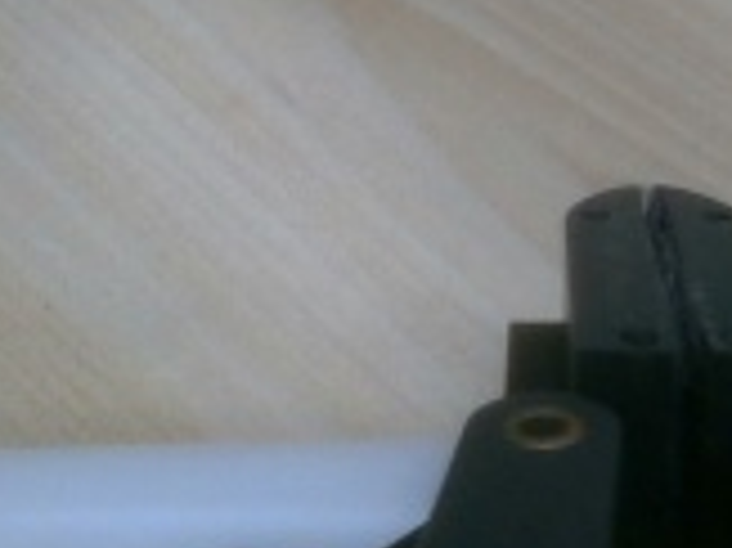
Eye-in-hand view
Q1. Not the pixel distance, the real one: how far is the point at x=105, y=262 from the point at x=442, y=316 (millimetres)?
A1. 47

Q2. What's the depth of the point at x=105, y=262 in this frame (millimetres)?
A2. 145

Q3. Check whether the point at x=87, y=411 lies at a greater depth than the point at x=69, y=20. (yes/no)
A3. No

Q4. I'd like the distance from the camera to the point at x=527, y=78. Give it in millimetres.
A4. 151

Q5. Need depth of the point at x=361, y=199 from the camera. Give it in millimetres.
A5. 146

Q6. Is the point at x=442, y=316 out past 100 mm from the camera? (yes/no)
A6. Yes

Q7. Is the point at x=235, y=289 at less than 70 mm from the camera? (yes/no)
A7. No

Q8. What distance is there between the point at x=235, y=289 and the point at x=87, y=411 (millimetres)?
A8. 24

